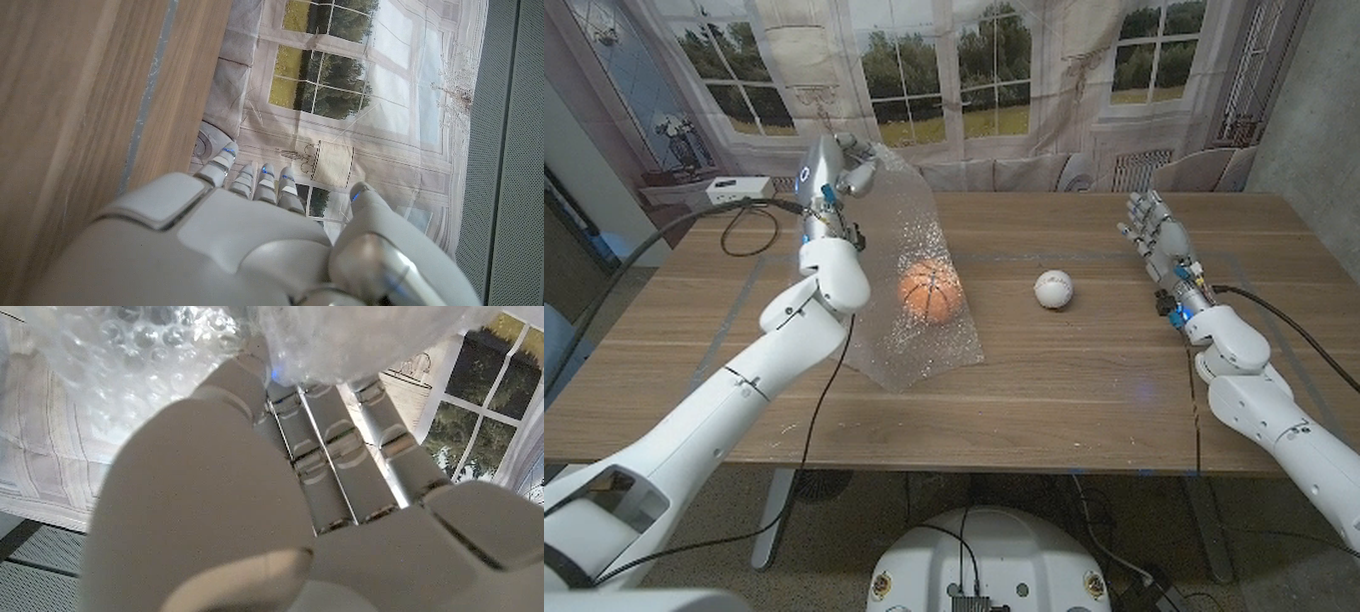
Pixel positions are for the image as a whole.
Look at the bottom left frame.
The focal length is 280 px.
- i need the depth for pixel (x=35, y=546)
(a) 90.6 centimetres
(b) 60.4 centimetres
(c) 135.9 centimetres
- c
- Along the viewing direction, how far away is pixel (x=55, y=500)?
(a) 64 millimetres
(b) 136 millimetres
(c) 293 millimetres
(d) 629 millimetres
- d
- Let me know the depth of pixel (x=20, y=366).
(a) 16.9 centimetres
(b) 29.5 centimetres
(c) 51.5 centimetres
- c
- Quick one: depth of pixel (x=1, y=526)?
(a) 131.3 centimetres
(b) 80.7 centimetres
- a
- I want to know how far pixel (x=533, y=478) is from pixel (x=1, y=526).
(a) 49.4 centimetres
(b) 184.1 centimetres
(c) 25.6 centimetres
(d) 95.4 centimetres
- b
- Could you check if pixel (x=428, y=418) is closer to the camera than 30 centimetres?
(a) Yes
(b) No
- b
